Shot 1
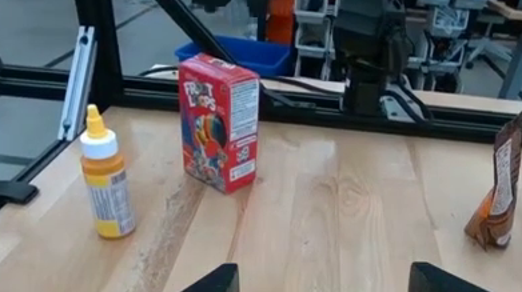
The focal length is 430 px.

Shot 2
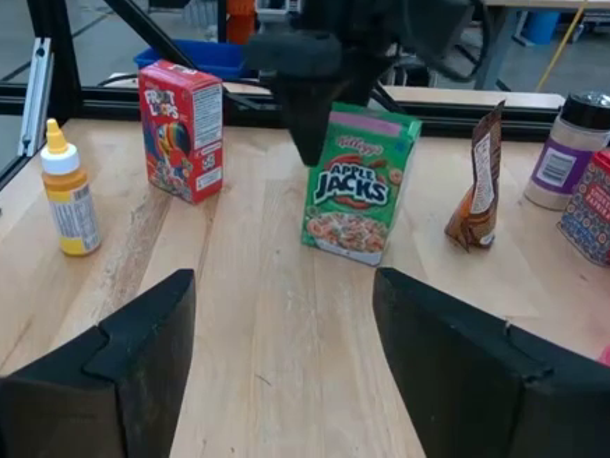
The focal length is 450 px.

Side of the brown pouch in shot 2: right.
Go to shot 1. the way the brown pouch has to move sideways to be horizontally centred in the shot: left.
